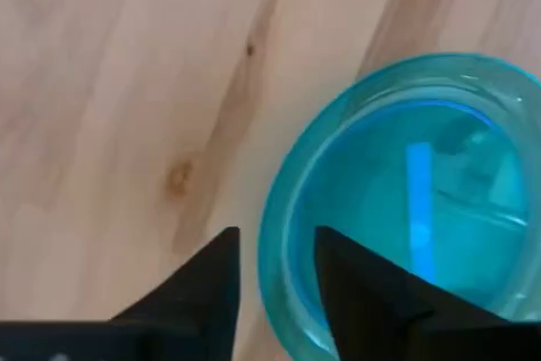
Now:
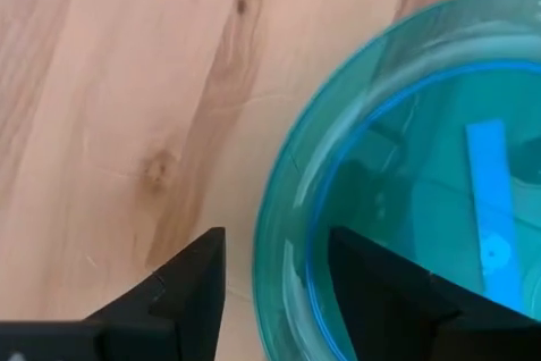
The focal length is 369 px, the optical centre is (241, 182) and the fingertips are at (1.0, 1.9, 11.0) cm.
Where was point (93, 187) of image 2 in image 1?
[128, 191]
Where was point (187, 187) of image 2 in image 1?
[204, 190]
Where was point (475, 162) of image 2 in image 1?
[408, 173]
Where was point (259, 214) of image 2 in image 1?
[263, 215]
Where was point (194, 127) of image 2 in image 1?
[210, 145]
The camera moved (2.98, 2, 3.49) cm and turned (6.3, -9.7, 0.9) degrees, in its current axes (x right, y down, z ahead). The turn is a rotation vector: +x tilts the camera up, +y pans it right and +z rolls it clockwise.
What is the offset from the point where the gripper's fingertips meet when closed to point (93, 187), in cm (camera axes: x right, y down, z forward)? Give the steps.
Match in image 1: (128, 191)
Lens distortion: small
Corrected for the turn = (128, 191) rotated by (-6.3, 9.7, -0.9) degrees = (193, 232)
Parallax in x = 193 − 93 = 100 px
Pixels from centre = 193 − 241 = -48 px
Depth = (focal length × move right − pixels from centre × move ahead) ÷ parallax = (369 × 2.98 − (-48) × 3.49) ÷ 100 = (1099.62 − (-167.52)) ÷ 100 = 1267.14 ÷ 100 = 12.7 cm
Right of the camera = (x − centre x) × depth ÷ focal length = (93 − 241) × 12.7 ÷ 369 = -5.1 cm
Down from the camera = (y − centre y) × depth ÷ focal length = (187 − 182) × 12.7 ÷ 369 = 0.2 cm
From the fingertips = (right, down, depth) − fingertips = (-5.1, 0.2, 12.7) − (1.0, 1.9, 11.0) = (-6.1, -1.7, 1.7) cm
If I closed now, would that point be between the fingertips? no
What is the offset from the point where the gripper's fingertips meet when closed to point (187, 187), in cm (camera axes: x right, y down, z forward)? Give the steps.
Match in image 1: (204, 190)
Lens distortion: small
Corrected for the turn = (204, 190) rotated by (-6.3, 9.7, -0.9) degrees = (267, 231)
Parallax in x = 267 − 187 = 80 px
Pixels from centre = 267 − 241 = 26 px
Depth = (focal length × move right − pixels from centre × move ahead) ÷ parallax = (369 × 2.98 − 26 × 3.49) ÷ 80 = (1099.62 − 90.74) ÷ 80 = 1008.88 ÷ 80 = 12.6 cm
Right of the camera = (x − centre x) × depth ÷ focal length = (187 − 241) × 12.6 ÷ 369 = -1.8 cm
Down from the camera = (y − centre y) × depth ÷ focal length = (187 − 182) × 12.6 ÷ 369 = 0.2 cm
From the fingertips = (right, down, depth) − fingertips = (-1.8, 0.2, 12.6) − (1.0, 1.9, 11.0) = (-2.8, -1.7, 1.6) cm
If I closed now, would that point be between the fingertips? no
